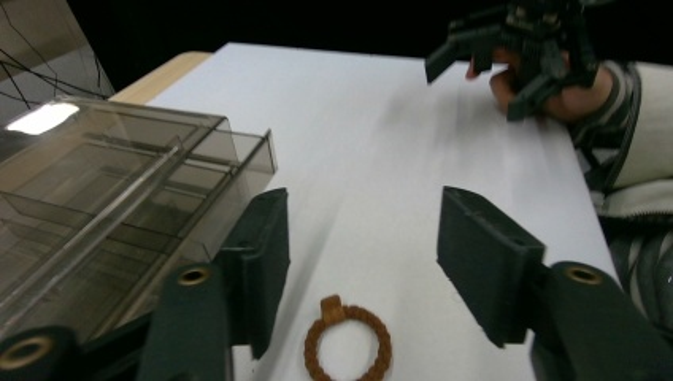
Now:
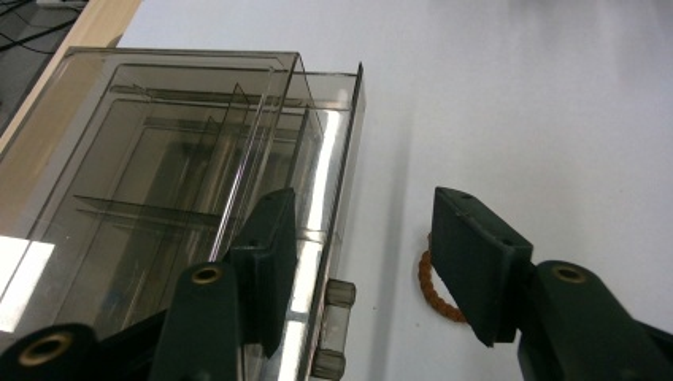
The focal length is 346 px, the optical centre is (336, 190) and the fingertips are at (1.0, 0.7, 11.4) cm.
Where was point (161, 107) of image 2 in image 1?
[113, 152]
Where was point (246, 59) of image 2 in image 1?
[186, 117]
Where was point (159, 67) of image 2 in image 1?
[123, 116]
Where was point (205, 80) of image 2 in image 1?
[153, 131]
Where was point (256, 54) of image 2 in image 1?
[194, 115]
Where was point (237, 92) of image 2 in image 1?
[171, 144]
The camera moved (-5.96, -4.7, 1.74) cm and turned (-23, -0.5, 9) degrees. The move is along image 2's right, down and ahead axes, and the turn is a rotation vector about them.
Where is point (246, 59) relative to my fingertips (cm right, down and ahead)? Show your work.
Same point in image 1: (186, 117)
Lens distortion: small
With the camera's turn undone = (186, 117) rotated by (23, 0.5, -9) degrees = (141, -19)
Disparity in x = 141 - 246 = -105 px
Pixels from centre = 141 - 336 = -195 px
Depth = (focal length · move right - pixels from centre · move ahead) / disparity = (346 · (-5.96) - (-195) · 1.74) / (-105) = (-2062.16 - (-339.3)) / (-105) = -1722.86 / (-105) = 16.4 cm
Right of the camera = (x - centre x) · depth / focal length = (246 - 336) · 16.4 / 346 = -4.3 cm
Down from the camera = (y - centre y) · depth / focal length = (59 - 190) · 16.4 / 346 = -6.2 cm
Offset = (right, down, depth) - fingertips = (-4.3, -6.2, 16.4) - (1.0, 0.7, 11.4) = (-5.3, -6.9, 5.0) cm
Would the fingertips close on that exact spot? no
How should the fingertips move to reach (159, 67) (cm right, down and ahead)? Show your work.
Same point in image 1: (123, 116)
Lens distortion: small
With the camera's turn undone = (123, 116) rotated by (23, 0.5, -9) degrees = (70, -7)
Disparity in x = 70 - 159 = -89 px
Pixels from centre = 70 - 336 = -266 px
Depth = (focal length · move right - pixels from centre · move ahead) / disparity = (346 · (-5.96) - (-266) · 1.74) / (-89) = (-2062.16 - (-462.84)) / (-89) = -1599.32 / (-89) = 18.0 cm
Right of the camera = (x - centre x) · depth / focal length = (159 - 336) · 18.0 / 346 = -9.2 cm
Down from the camera = (y - centre y) · depth / focal length = (67 - 190) · 18.0 / 346 = -6.4 cm
Offset = (right, down, depth) - fingertips = (-9.2, -6.4, 18.0) - (1.0, 0.7, 11.4) = (-10.2, -7.1, 6.6) cm
Would the fingertips close on that exact spot? no
